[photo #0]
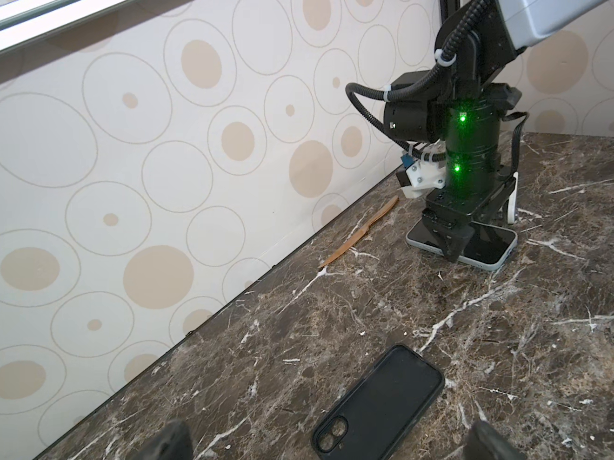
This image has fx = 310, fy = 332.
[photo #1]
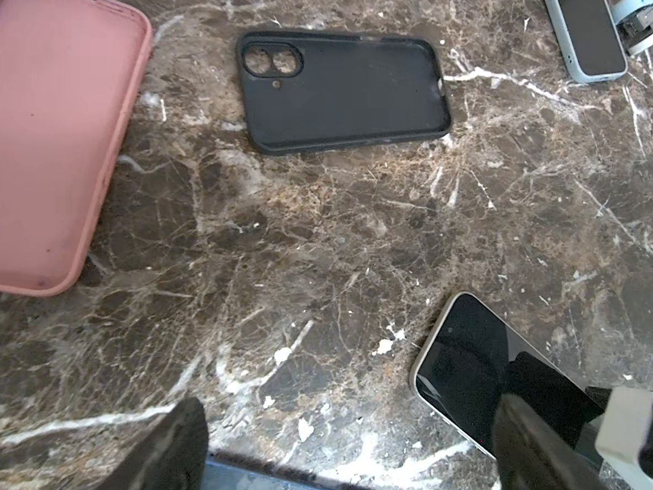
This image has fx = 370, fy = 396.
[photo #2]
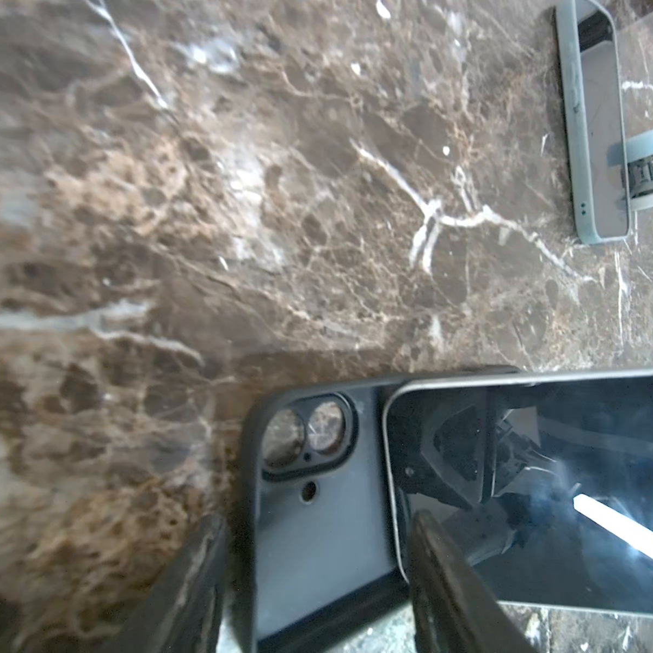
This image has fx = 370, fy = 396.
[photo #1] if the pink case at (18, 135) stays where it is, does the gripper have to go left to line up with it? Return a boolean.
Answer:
True
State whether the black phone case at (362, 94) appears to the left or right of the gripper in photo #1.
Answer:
Right.
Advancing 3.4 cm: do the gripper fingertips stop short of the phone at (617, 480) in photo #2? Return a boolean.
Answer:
False
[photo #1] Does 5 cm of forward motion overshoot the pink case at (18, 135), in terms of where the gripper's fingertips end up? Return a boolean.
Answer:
False
